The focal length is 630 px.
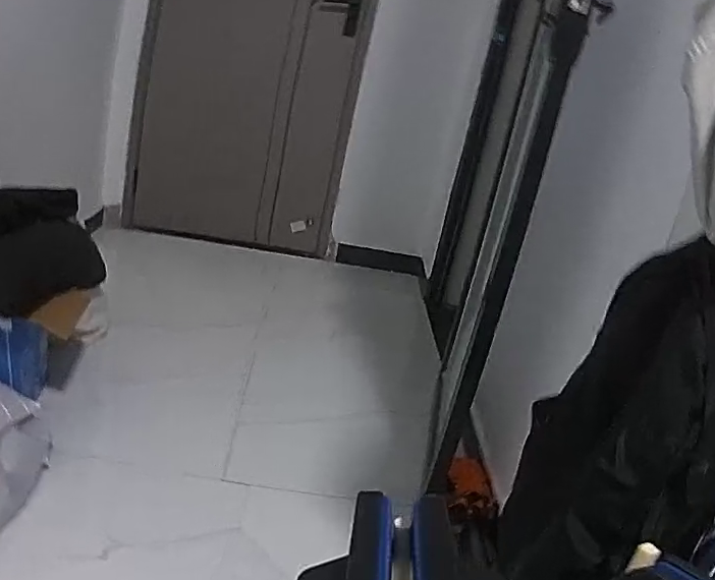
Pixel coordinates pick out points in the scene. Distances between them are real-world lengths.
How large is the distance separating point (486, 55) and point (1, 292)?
1.812m

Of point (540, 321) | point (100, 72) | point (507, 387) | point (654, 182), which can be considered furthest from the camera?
point (100, 72)

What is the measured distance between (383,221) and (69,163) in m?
1.214

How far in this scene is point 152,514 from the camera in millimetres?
1044

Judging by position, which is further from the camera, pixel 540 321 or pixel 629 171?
pixel 540 321

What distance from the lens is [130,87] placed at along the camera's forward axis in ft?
7.279

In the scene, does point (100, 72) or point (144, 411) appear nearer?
point (144, 411)

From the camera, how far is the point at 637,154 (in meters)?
0.847

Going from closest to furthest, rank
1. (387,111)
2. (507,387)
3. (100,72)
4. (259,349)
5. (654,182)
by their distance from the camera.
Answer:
(654,182)
(507,387)
(259,349)
(100,72)
(387,111)

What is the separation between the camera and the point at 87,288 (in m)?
1.364

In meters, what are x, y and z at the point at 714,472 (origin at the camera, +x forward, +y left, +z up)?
(0.441, -0.293, -0.144)

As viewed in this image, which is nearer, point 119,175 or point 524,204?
point 524,204

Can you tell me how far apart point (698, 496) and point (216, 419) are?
1.103 m

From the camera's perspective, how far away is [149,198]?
2436 mm

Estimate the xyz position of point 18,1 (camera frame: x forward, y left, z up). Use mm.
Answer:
(1323, 867, 761)

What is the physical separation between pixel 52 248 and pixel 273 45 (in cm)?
136.7

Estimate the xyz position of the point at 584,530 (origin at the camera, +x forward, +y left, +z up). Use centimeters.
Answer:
(49.8, -19.9, -20.9)

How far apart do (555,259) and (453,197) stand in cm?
116.8

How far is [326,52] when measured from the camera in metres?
2.235

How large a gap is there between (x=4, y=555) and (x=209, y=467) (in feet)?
1.520

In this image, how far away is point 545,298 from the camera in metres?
1.117

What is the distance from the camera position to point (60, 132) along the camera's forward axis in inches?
71.85

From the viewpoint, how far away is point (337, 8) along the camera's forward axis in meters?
2.172
